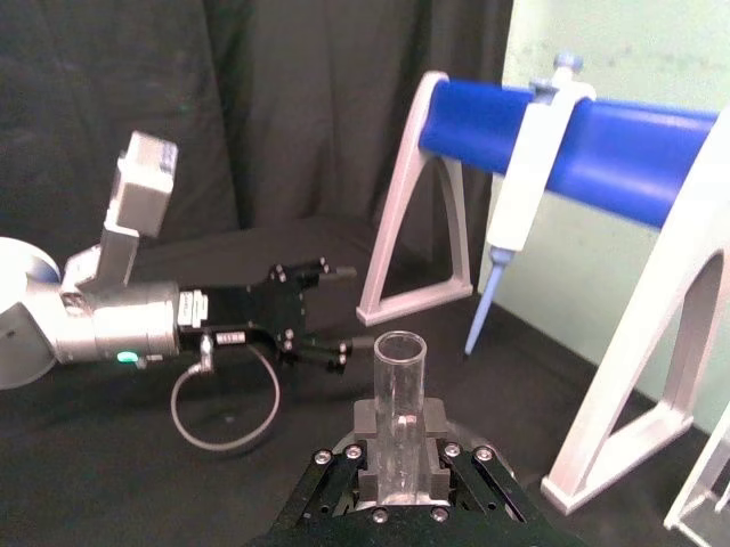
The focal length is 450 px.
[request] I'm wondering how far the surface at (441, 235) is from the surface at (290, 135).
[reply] about 0.38m
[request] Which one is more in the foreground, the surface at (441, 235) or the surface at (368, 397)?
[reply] the surface at (368, 397)
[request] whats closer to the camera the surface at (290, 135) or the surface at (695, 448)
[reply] the surface at (695, 448)
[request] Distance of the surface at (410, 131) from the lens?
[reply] about 0.47m
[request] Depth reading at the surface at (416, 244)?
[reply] about 0.96m
